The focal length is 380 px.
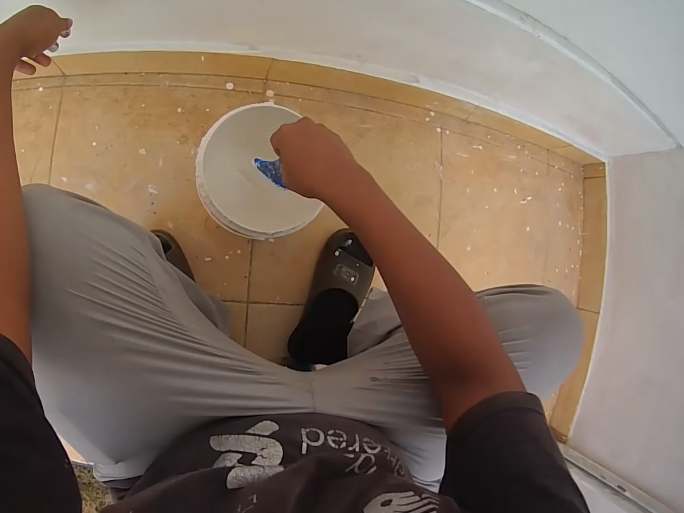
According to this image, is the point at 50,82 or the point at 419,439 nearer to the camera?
the point at 419,439

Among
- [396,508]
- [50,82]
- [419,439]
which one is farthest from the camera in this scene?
[50,82]

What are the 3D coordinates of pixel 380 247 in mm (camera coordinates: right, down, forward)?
(36, -8, 348)

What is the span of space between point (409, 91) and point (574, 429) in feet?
3.54

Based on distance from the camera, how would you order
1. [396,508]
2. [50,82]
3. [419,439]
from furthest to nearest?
[50,82] > [419,439] > [396,508]

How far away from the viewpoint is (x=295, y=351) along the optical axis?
67.3 centimetres

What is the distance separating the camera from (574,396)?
37.50 inches

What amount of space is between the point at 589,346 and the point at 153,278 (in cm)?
117.6

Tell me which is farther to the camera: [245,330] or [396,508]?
[245,330]

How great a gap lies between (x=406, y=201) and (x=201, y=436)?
0.61 m

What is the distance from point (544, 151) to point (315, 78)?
2.253 ft

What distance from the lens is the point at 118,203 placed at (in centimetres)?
57.2

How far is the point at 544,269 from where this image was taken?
94.6cm

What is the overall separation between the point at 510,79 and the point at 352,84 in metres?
0.32

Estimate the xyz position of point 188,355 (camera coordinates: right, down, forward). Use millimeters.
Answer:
(-129, 86, 295)

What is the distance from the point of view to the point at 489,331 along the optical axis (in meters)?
0.33

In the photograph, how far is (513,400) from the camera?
0.909 feet

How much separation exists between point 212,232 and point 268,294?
0.503 ft

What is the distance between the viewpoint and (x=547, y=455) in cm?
22.8

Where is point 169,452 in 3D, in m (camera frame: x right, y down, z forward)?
(-0.151, 0.186, 0.287)

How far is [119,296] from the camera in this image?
257 millimetres

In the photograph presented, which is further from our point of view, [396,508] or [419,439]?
[419,439]

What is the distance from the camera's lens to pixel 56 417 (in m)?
0.23
